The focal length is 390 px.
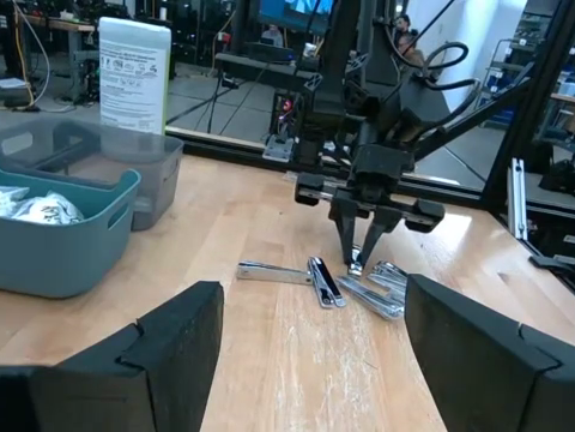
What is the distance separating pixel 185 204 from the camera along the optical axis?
53.5 centimetres

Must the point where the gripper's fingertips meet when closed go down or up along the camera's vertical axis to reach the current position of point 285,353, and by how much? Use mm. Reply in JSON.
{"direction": "down", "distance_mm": 91}

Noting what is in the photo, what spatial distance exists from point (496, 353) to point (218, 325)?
0.060 meters

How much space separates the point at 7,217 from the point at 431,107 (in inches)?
16.68

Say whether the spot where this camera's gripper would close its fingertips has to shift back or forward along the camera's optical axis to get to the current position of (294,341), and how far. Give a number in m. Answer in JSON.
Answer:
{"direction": "forward", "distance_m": 0.218}

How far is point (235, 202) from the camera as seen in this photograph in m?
0.568

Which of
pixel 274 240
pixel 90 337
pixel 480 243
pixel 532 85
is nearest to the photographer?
pixel 90 337

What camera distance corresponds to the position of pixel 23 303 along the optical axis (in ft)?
1.019

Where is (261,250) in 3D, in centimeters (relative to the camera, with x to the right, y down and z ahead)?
(-3.1, 4.0, 45.7)

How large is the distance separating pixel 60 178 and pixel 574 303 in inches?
24.18

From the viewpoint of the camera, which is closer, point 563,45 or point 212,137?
point 563,45

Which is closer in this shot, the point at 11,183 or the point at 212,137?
the point at 11,183

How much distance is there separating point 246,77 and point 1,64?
3.813m

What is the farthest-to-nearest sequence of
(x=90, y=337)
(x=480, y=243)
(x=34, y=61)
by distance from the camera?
1. (x=34, y=61)
2. (x=480, y=243)
3. (x=90, y=337)

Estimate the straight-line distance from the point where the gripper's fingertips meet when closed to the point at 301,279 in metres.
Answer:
0.308

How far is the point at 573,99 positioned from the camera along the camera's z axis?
11.567 ft

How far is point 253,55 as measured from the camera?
4.173 feet

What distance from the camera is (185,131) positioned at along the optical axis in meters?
0.815

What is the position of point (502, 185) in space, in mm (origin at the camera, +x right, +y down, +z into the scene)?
(390, -55, 711)

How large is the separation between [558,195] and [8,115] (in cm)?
505.2

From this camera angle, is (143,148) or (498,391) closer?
(498,391)

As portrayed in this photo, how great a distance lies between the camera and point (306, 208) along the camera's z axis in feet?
1.948

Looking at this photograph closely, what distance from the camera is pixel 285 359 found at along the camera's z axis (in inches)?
12.10

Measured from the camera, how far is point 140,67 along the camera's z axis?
1.904 feet

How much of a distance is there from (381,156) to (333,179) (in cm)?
28.9

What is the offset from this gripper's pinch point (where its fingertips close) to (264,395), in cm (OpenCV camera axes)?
(-2.4, 10.7, 16.3)

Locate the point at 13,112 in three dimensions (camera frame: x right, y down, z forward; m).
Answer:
(-2.532, -0.959, 3.501)
